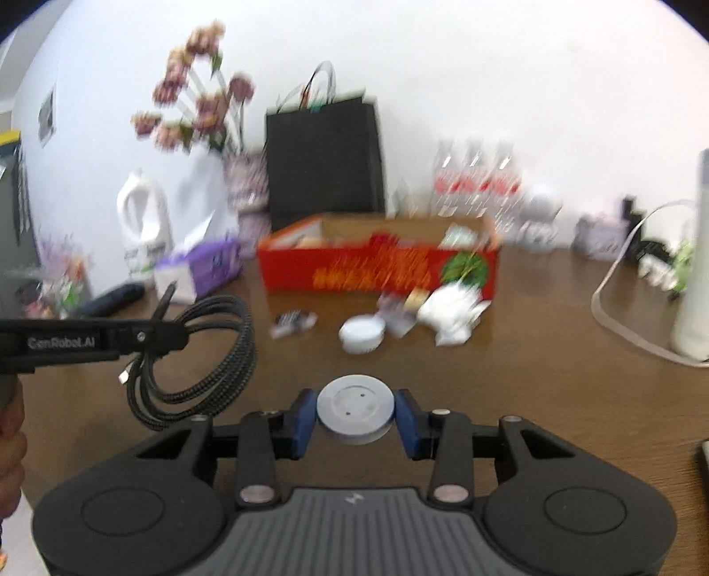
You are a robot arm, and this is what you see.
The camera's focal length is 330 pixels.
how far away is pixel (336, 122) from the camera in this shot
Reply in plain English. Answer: The distance from the camera to pixel (336, 122) is 23.1 in.
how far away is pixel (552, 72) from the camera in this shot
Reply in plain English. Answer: The distance from the camera to pixel (552, 72) is 17.8 in.
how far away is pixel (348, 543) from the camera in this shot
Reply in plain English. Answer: The distance from the camera to pixel (348, 543) is 1.7 in.
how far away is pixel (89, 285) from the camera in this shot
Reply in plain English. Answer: The distance from the camera to pixel (89, 285) is 56.8 in.
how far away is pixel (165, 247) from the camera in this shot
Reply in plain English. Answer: The distance from the camera to pixel (165, 247) is 23.7 in.
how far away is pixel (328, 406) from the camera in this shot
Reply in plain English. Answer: The distance from the camera to pixel (328, 406) is 5.3 in.
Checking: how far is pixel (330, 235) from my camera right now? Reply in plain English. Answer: The distance between the lens and pixel (330, 235) is 25.3 in.
